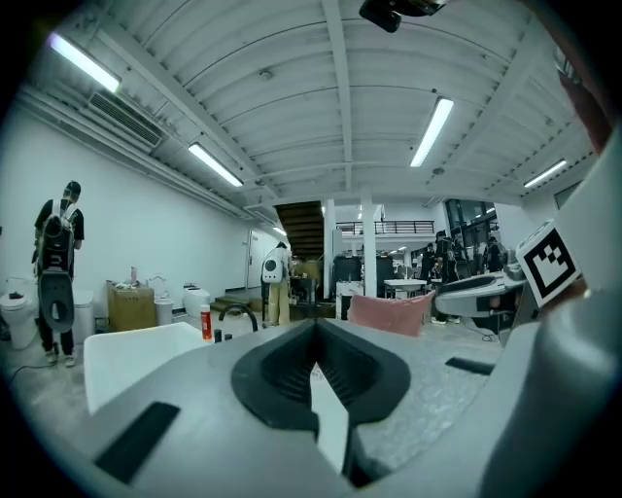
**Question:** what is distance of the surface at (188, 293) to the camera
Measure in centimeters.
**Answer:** 240.3 cm

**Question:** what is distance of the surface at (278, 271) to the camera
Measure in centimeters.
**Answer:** 216.7 cm

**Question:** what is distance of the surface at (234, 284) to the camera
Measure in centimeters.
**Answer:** 412.3 cm

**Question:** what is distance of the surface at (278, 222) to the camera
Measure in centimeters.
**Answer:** 531.8 cm

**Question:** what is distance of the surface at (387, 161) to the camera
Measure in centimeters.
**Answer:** 215.6 cm

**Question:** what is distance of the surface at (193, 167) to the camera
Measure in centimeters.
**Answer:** 224.4 cm

